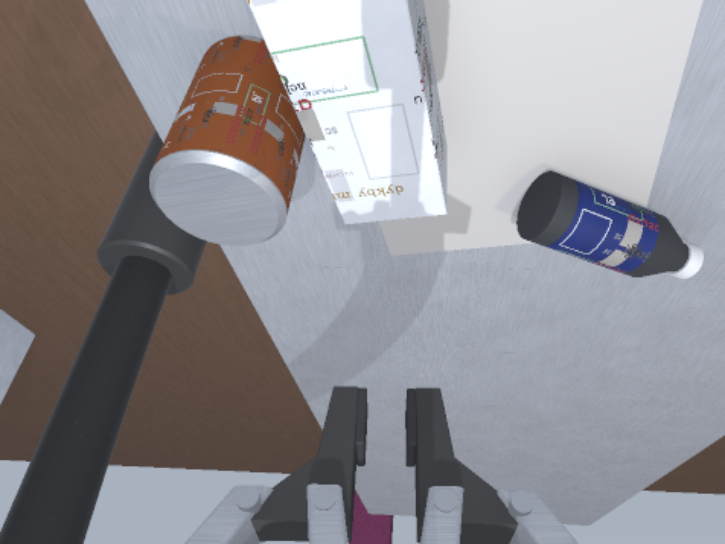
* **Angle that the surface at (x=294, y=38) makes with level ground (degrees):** 0
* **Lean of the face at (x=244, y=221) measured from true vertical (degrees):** 90
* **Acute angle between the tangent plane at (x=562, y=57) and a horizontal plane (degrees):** 0
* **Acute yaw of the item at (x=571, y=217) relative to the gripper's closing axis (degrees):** 22
